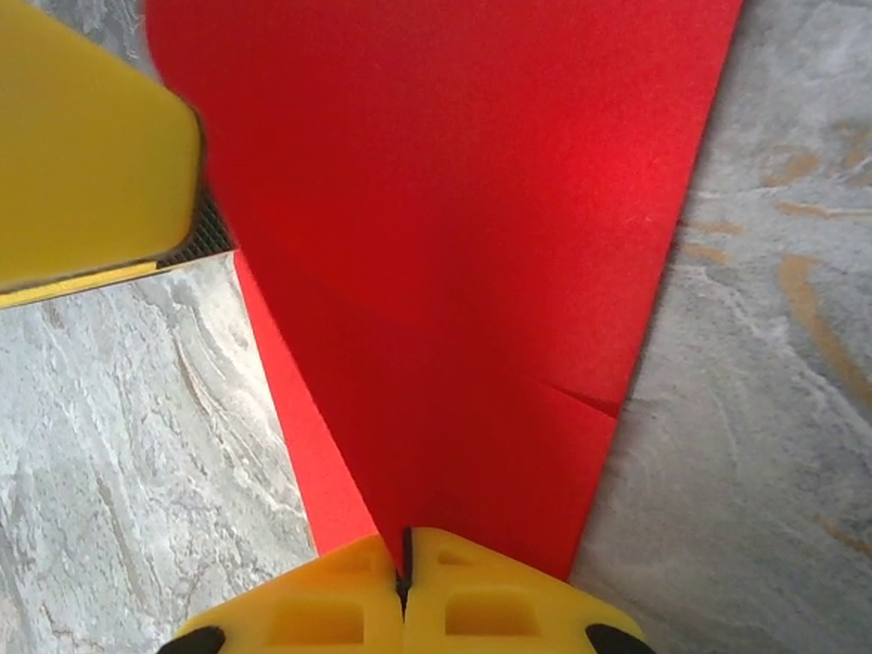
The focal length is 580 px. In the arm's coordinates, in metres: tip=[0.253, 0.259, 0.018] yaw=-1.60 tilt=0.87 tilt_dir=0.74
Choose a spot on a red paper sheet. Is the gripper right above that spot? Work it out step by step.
Red paper sheet: pixel (450, 163)
Spot straight below the gripper: (427, 554)
Offset right in the picture ≈ 0.009 m
Offset up in the picture ≈ 0.066 m
Picture right, in the arm's axes = (cos(yaw), sin(yaw)) = (cos(-1.60), sin(-1.60)) = (-0.029, -1.000)
Picture up, in the arm's axes = (-sin(yaw), cos(yaw)) = (1.000, -0.029)
Move = offset right × picture right + offset up × picture up = 0.009 × (-0.029, -1.000) + 0.066 × (1.000, -0.029) = (0.066, -0.011) m
New position = tip + move = (0.253, 0.259) + (0.066, -0.011) = (0.319, 0.248) m
Distance to move = √(0.066² + (-0.011)²) = 0.067 m
Lined up (within 0.02 m)? 0.067 ≥ 0.02, so no
